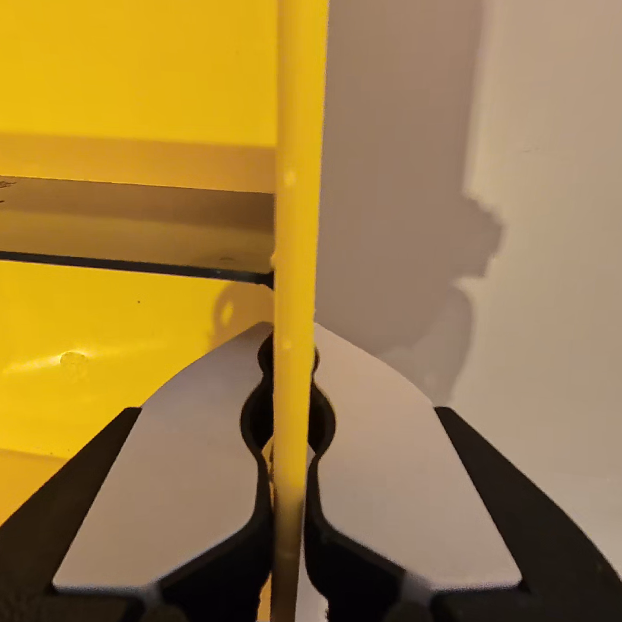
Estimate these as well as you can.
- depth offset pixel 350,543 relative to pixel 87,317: -11.2 centimetres.
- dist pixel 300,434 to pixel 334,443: 0.6 centimetres.
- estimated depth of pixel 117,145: 15.4 centimetres.
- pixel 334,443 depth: 8.5 centimetres.
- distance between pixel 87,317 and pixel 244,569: 13.7 centimetres.
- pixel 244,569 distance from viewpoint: 6.8 centimetres.
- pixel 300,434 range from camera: 8.6 centimetres.
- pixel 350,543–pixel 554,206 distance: 12.5 centimetres.
